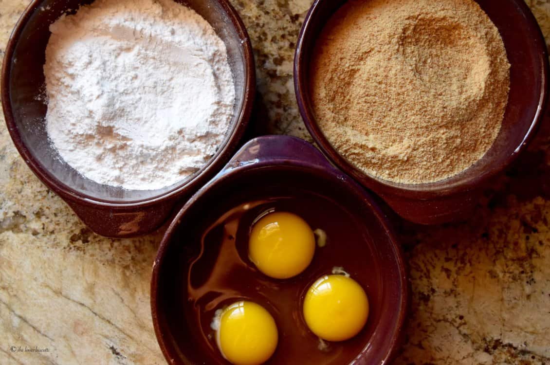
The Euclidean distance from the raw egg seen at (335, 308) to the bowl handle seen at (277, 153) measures 9 centimeters.
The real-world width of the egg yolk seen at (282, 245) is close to 4 centimeters.
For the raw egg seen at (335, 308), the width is 4 centimeters.
